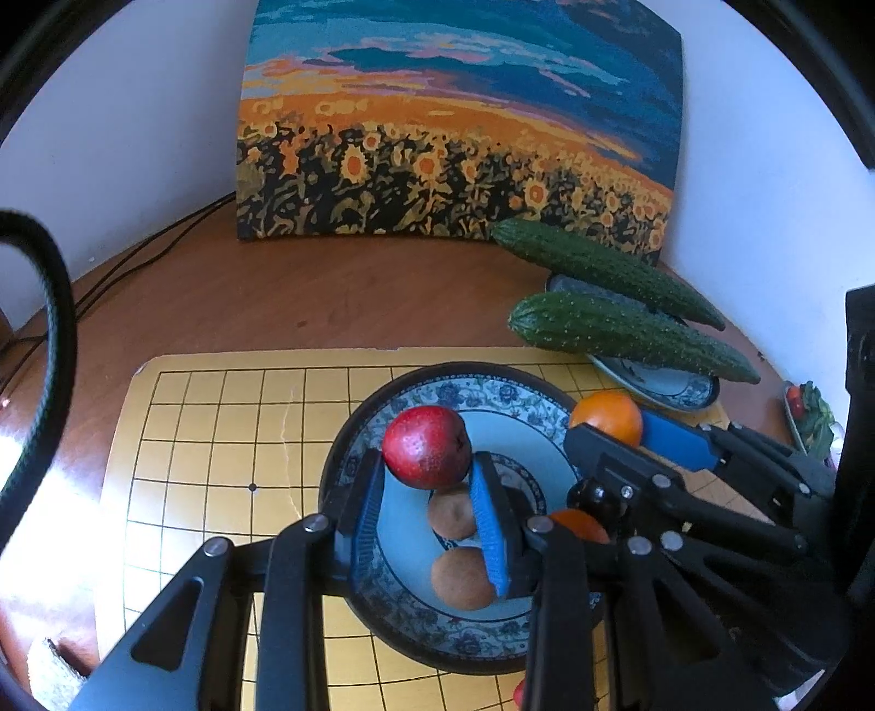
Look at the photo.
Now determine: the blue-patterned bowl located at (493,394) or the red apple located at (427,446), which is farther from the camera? The blue-patterned bowl, it's more distant.
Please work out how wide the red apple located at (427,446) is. Best guess: 3.1 cm.
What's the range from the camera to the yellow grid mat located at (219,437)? Estimated at 14.0 cm.
